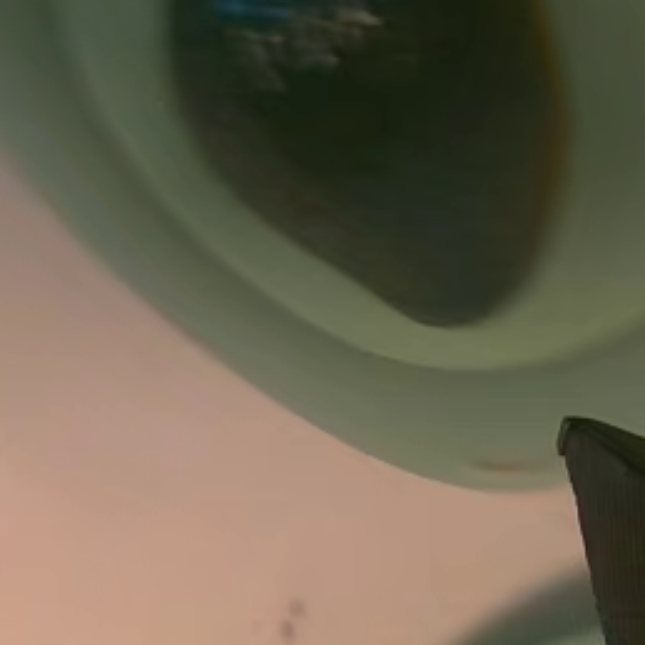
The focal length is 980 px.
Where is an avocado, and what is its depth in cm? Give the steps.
Location: (369, 61)
Endpoints: (198, 137), (534, 5)
Size in pixels = √((534 − 198)² + (137 − 5)²) = 361 px
Actual size ≈ 7.0 cm
Distance from the camera = focal length × actual size / size in pixels = 980 × 7.0 / 361 = 19.0 cm
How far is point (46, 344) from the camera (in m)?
0.208
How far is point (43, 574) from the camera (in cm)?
23.0
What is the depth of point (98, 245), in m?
0.200
